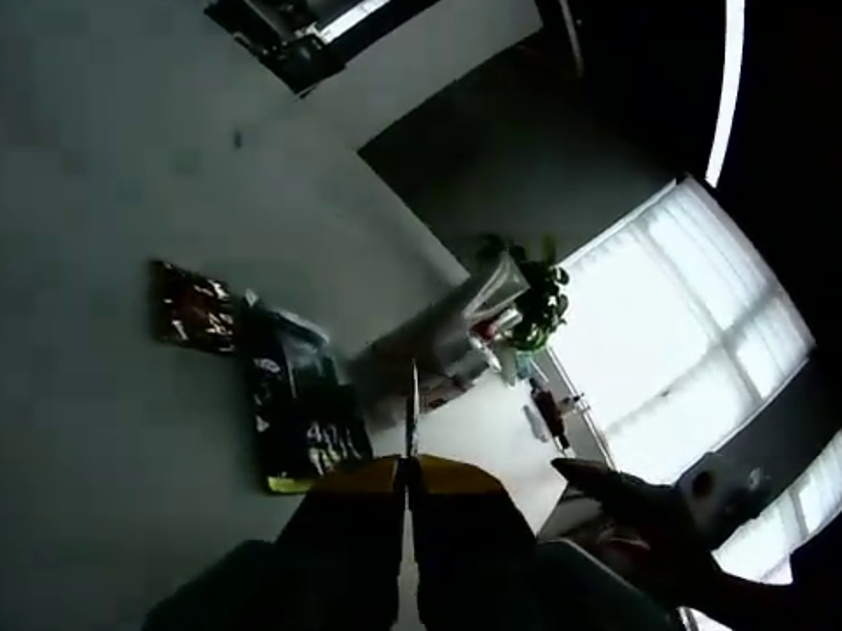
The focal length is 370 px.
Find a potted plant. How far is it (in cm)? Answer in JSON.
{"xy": [542, 306], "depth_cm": 104.1}
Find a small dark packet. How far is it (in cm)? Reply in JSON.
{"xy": [193, 305], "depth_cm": 22.0}
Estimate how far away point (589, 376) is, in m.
2.255
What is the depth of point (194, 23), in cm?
52.5
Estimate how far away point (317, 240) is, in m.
0.471
